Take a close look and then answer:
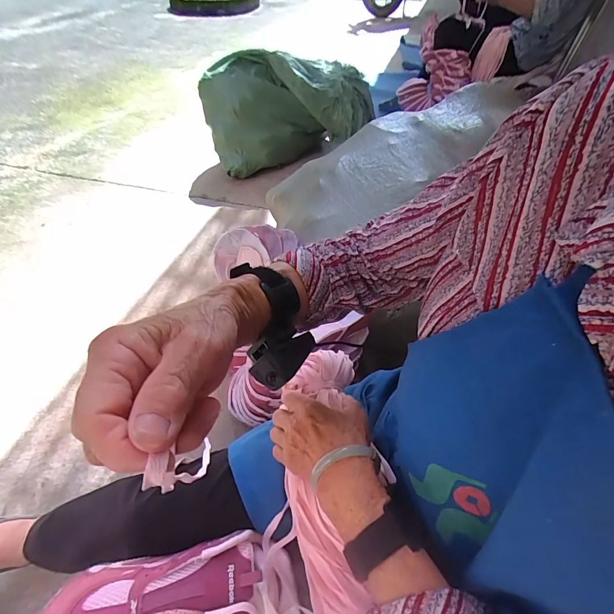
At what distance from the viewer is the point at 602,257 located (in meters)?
0.157

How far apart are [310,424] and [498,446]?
17.0 centimetres

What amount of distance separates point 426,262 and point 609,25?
5.245ft

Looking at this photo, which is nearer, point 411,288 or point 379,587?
point 379,587

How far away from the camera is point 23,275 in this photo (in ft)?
3.930

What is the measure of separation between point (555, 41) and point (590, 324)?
6.654 ft

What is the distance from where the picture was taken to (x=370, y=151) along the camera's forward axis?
2.948 feet

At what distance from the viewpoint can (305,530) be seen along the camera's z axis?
1.073ft

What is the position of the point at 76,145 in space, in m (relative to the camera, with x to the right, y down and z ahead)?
(-1.210, -0.850, 1.808)

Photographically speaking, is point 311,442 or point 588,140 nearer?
point 588,140

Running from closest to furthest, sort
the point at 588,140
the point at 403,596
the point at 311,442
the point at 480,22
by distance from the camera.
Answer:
the point at 588,140, the point at 403,596, the point at 311,442, the point at 480,22

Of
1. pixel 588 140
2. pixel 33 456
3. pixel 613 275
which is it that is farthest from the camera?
pixel 33 456

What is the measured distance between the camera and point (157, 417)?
0.151 meters

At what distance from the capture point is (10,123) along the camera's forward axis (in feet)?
6.572

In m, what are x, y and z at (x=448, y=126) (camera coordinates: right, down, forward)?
(0.354, -0.451, 0.861)

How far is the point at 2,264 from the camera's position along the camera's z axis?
1.175m

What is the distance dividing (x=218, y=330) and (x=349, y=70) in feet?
5.658

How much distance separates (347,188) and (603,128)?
0.681 meters

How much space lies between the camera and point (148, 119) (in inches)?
82.04

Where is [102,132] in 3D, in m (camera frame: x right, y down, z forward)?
(-1.134, -0.968, 1.909)

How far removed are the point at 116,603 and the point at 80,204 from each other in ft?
5.132

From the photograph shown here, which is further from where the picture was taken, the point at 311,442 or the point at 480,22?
the point at 480,22

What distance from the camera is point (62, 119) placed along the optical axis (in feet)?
6.756
